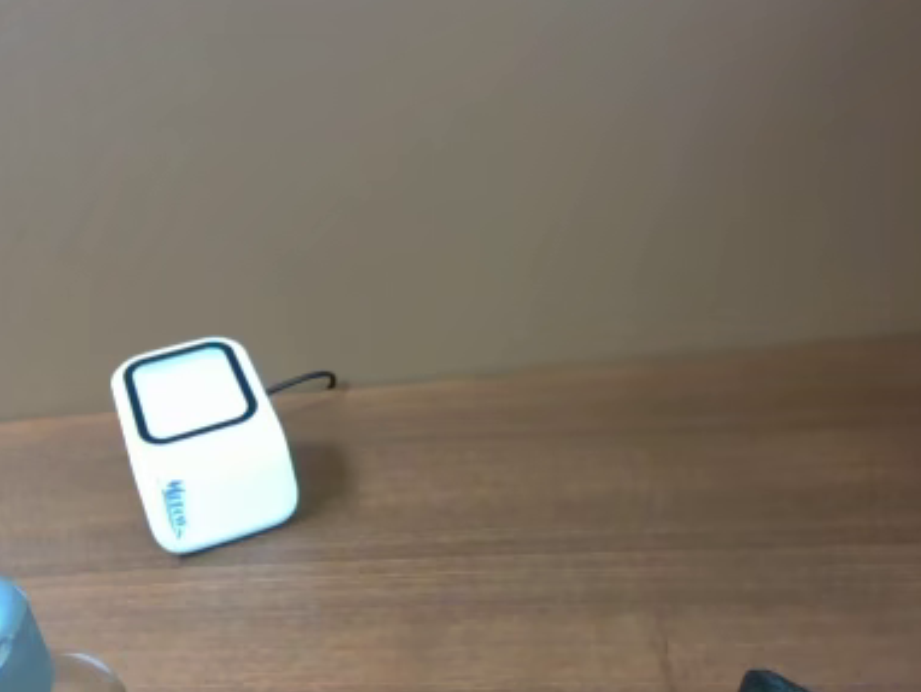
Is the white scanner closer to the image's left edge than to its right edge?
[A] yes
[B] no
A
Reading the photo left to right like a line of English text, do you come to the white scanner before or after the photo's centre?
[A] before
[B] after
A
